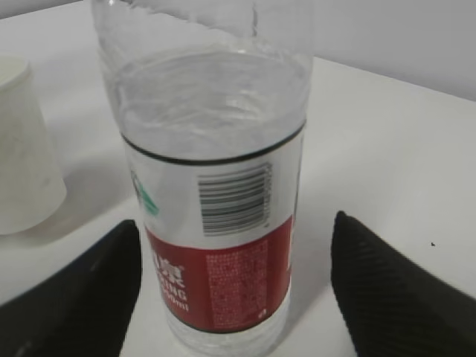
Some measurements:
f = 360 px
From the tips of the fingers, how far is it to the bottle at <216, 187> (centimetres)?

It's 2.7 centimetres.

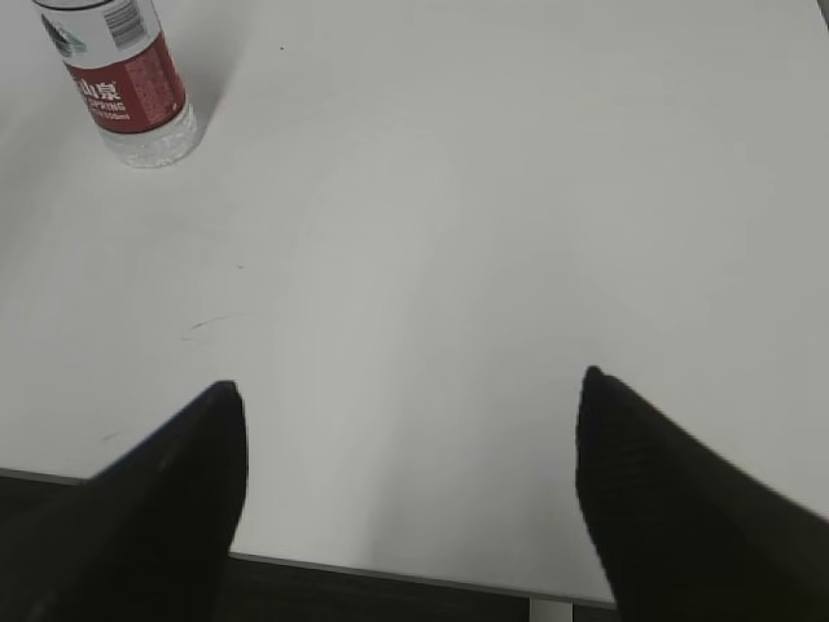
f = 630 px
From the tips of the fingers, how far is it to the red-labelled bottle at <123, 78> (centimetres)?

It's 34.4 centimetres.

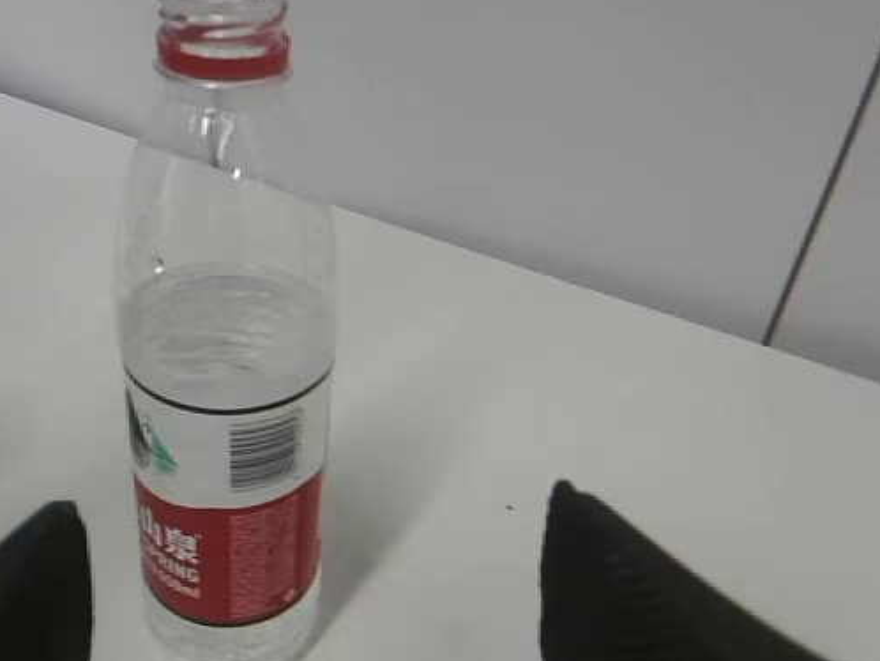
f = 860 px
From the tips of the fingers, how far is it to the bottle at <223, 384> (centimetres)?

It's 10.9 centimetres.

